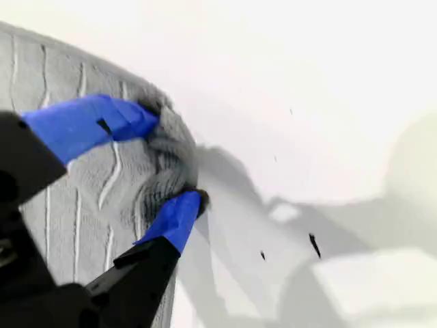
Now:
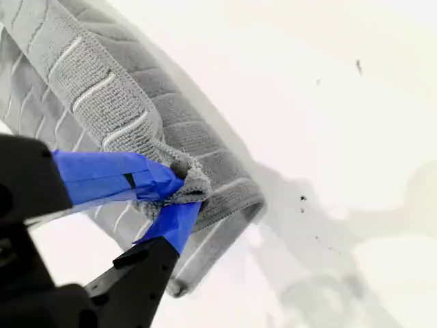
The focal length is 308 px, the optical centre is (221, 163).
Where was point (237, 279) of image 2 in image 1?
out of view
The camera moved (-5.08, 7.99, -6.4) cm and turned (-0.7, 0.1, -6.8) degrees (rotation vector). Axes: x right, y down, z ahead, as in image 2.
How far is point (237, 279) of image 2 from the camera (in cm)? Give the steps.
In image 1: out of view, so can't triangulate
Estimated depth ~ 22.3 cm
